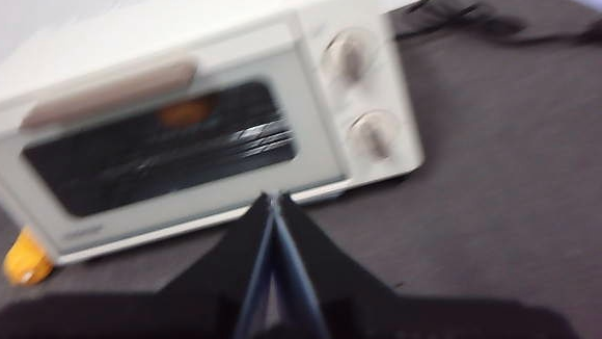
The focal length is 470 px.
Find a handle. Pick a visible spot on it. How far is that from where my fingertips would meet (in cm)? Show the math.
Where the fingertips would meet: at (277, 203), depth ≈ 13.4 cm
Handle: at (162, 78), depth ≈ 33.9 cm
Ahead = object depth - fingertip depth = 33.9 - 13.4 = 20.5 cm
Right of the fingertips ≈ -8.4 cm
Down from the fingertips ≈ -5.1 cm
Distance = √(ahead² + right² + down²) = √(20.5² + (-8.4)² + (-5.1)²) = 22.7 cm
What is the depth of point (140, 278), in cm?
43.8
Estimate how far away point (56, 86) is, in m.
0.357
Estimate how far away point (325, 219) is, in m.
0.431
